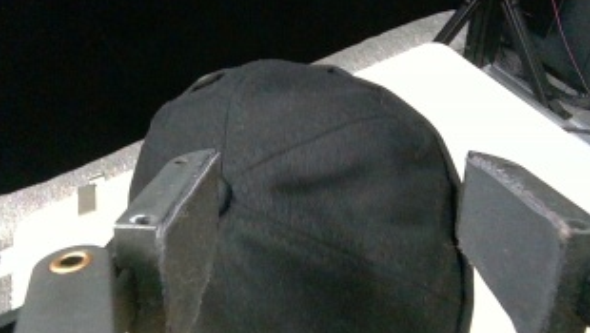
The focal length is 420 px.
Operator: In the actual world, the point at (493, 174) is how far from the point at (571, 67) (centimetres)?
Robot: about 149.6 cm
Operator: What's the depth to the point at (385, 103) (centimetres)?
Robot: about 18.2 cm
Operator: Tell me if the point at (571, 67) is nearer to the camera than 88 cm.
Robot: nope
